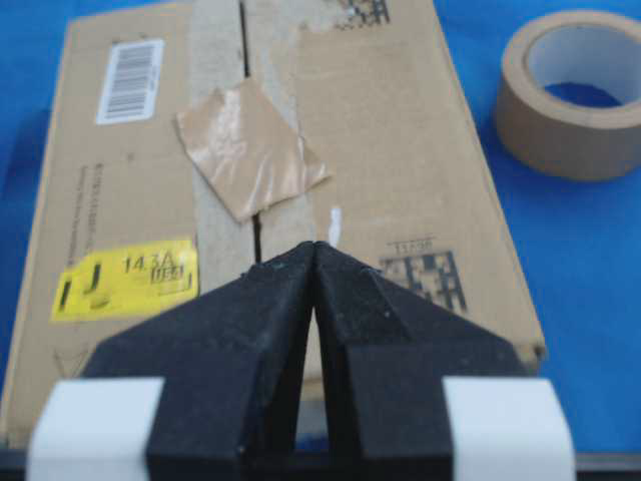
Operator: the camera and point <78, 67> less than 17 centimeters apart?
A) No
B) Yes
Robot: A
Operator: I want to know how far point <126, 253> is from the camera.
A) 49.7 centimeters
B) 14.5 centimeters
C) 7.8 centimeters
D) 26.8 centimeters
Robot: D
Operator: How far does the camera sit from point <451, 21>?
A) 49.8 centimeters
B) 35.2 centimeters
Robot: A
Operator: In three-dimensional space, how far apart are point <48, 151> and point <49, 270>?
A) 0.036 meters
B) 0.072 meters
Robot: B
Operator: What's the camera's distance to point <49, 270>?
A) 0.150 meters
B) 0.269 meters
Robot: B
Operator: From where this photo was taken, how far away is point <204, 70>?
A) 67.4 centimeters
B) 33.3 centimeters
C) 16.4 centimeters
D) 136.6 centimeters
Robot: B
